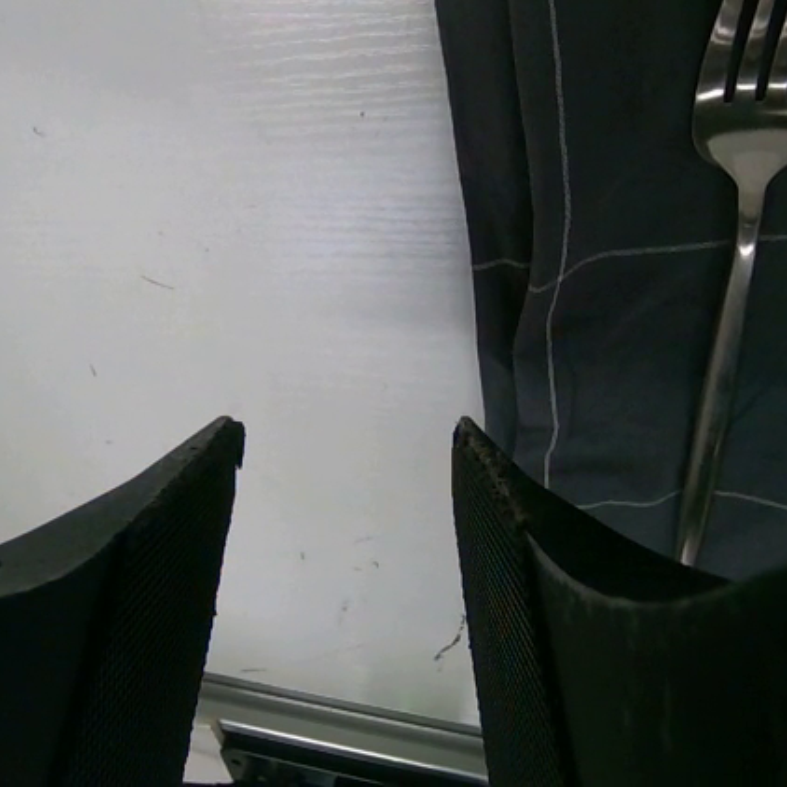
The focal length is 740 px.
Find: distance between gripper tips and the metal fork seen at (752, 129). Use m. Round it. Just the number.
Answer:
0.11
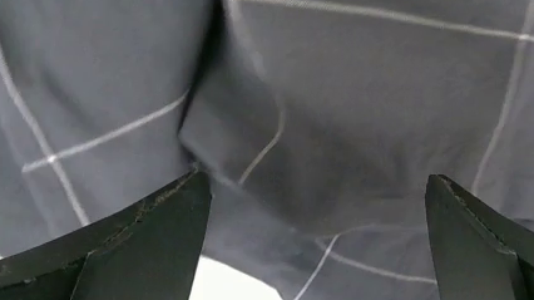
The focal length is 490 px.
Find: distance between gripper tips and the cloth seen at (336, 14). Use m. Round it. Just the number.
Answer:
0.05
